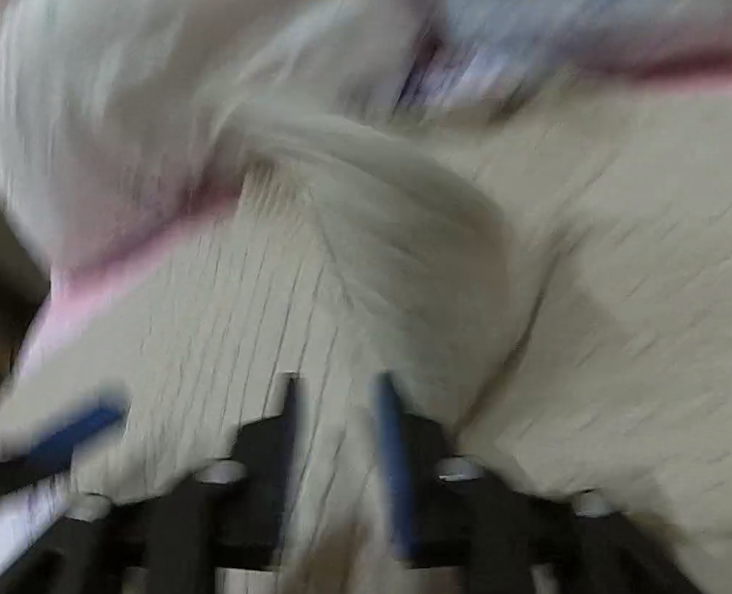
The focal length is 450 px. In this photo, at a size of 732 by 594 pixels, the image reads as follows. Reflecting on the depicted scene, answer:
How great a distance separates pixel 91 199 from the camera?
0.320 metres

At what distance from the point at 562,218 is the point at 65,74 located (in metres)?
0.307

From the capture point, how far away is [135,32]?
197 millimetres

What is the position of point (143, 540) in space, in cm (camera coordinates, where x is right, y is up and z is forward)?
(-4.1, -4.6, 6.7)

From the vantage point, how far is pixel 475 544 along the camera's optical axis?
64 mm

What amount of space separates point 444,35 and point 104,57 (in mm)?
204

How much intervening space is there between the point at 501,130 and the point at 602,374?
0.132 metres

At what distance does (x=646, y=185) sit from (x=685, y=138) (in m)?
0.031

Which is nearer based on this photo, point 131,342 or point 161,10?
point 161,10

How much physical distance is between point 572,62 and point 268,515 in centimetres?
21.3

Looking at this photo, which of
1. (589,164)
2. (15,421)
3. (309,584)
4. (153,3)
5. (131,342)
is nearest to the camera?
(309,584)

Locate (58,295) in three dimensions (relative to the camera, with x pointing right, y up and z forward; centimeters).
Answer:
(-43.7, -0.3, 52.6)

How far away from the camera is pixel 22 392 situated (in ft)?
1.394

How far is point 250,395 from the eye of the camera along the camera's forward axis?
0.654 ft

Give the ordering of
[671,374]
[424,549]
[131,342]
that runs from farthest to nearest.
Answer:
[131,342] > [671,374] > [424,549]

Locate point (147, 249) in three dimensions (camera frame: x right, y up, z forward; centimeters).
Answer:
(-20.5, 4.4, 38.1)

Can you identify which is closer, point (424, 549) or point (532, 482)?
point (424, 549)

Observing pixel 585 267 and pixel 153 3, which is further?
pixel 153 3

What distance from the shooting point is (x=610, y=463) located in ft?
0.357

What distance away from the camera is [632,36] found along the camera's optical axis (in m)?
0.147

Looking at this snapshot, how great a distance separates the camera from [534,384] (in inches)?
5.33

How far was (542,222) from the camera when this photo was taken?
16.5 cm

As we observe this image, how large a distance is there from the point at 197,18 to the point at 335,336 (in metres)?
0.186
